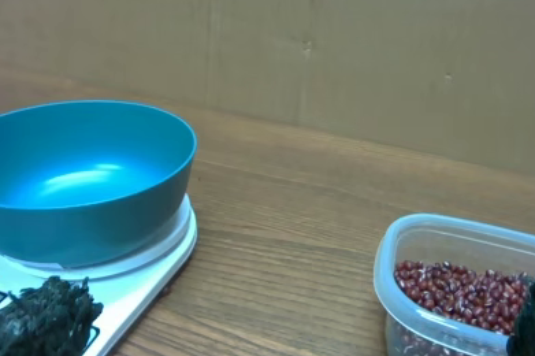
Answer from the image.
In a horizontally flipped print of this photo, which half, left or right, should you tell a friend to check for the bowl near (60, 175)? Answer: Right
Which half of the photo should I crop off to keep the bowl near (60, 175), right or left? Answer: Right
